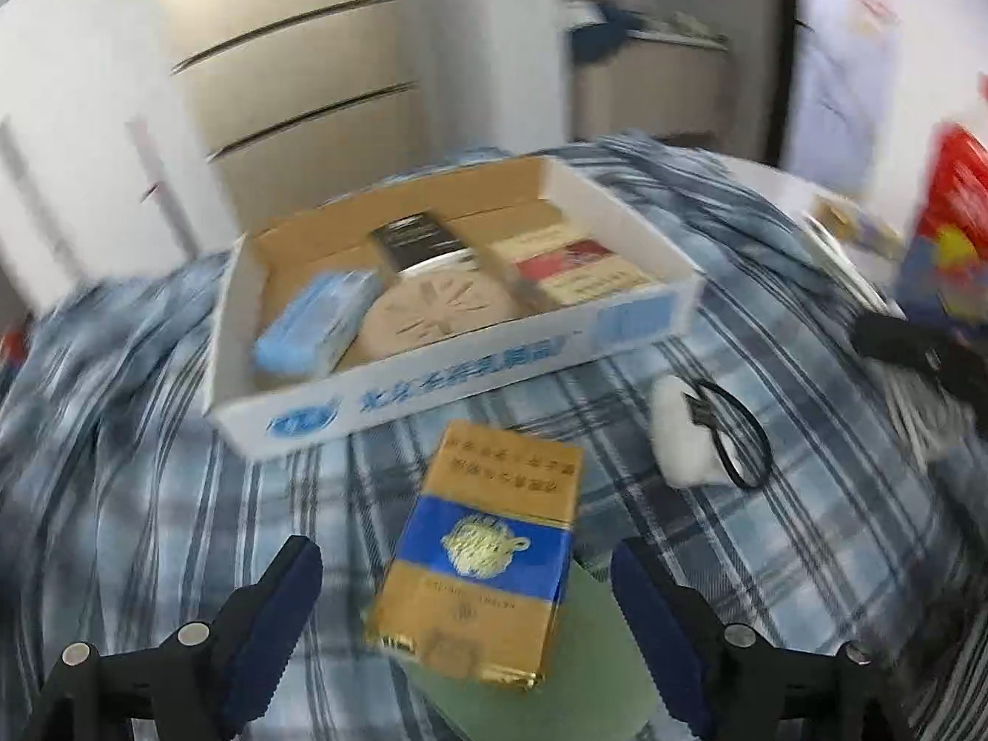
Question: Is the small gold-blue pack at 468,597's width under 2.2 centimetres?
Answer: nope

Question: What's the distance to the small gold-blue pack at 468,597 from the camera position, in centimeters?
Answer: 12.6 centimetres from the camera.

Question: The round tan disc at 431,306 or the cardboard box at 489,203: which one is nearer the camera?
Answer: The round tan disc is nearer.

